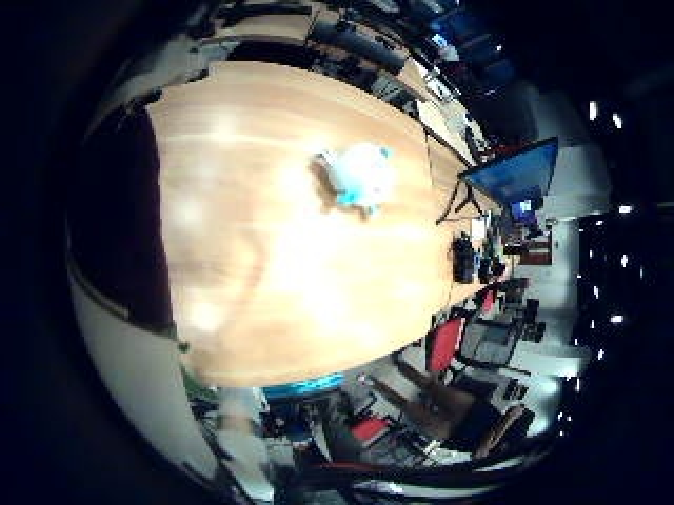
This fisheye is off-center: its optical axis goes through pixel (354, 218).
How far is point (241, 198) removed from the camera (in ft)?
0.74

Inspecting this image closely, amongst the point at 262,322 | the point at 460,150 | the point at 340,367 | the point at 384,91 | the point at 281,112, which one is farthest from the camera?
the point at 384,91

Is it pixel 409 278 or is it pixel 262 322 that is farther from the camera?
pixel 409 278

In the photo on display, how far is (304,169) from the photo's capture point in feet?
0.92

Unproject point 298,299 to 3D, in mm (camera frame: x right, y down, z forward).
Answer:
(-98, 120, 263)

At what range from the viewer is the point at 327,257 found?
0.30m

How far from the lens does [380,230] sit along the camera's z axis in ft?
1.18

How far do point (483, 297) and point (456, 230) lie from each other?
1.77 meters

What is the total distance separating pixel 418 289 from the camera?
418 mm

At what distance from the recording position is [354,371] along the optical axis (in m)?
1.11

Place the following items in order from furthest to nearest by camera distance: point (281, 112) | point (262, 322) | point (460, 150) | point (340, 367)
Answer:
point (460, 150), point (340, 367), point (281, 112), point (262, 322)

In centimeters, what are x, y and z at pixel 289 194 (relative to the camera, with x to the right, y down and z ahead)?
(-11.3, -6.9, 26.7)

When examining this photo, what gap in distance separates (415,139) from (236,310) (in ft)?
2.15

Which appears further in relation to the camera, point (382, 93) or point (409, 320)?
point (382, 93)

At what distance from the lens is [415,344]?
1380 mm

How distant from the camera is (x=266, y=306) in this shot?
236 mm

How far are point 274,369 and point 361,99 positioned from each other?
68.3cm

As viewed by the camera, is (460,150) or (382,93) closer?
(460,150)

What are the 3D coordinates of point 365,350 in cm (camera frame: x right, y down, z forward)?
(3.1, 28.1, 32.4)

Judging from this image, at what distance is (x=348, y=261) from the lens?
12.47 inches

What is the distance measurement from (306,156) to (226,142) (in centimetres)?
15.8

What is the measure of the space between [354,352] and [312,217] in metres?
0.32

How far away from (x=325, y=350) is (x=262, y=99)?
0.54 meters
